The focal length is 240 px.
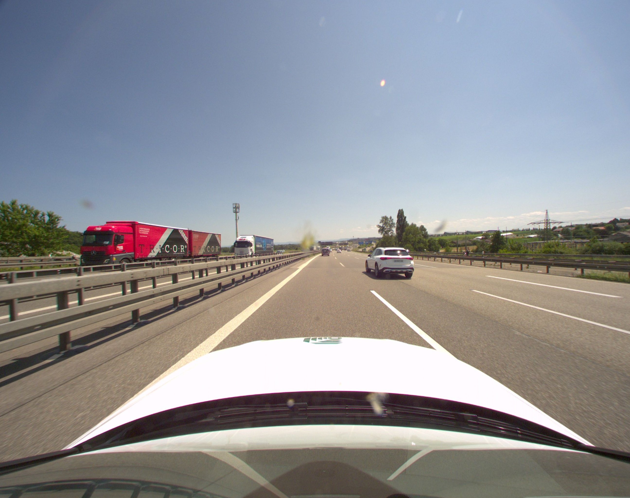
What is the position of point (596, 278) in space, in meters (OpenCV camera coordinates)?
(13.91, 1.54, 11.82)

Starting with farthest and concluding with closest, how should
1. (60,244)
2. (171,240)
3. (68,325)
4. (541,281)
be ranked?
(60,244) > (171,240) > (541,281) > (68,325)

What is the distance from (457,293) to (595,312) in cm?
304

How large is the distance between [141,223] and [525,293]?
27.2m

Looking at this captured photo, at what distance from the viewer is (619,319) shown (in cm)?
501

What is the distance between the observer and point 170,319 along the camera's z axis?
530 centimetres

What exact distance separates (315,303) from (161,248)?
2306 centimetres

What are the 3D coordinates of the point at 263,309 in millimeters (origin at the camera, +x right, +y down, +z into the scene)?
(-1410, 1555, 5988)

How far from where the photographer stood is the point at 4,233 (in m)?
28.7

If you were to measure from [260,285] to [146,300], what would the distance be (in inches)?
211

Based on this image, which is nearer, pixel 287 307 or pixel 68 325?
pixel 68 325

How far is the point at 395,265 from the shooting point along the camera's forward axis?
35.3 ft

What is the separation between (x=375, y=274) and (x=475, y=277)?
509 cm

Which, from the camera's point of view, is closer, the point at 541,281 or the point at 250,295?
the point at 250,295

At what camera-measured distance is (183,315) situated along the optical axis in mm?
5628

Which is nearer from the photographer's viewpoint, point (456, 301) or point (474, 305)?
point (474, 305)

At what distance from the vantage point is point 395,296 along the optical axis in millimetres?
7596

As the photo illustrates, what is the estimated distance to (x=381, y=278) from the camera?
1171 cm

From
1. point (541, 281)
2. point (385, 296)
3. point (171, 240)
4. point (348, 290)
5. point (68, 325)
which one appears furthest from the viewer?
point (171, 240)

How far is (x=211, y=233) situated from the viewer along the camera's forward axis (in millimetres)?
33468

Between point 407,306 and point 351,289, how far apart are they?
112 inches

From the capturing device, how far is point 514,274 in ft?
46.4

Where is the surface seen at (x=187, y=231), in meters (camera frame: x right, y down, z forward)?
(-15.65, -1.90, 28.04)
